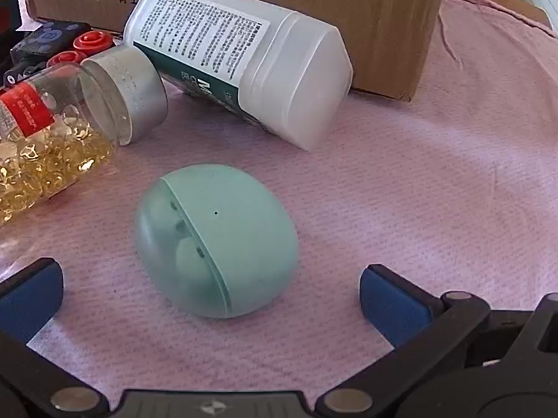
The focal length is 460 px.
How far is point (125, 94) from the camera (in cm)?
17.3
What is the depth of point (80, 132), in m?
0.17
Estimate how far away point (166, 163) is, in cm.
19.3
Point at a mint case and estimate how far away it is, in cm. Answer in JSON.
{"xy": [220, 239], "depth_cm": 13.6}
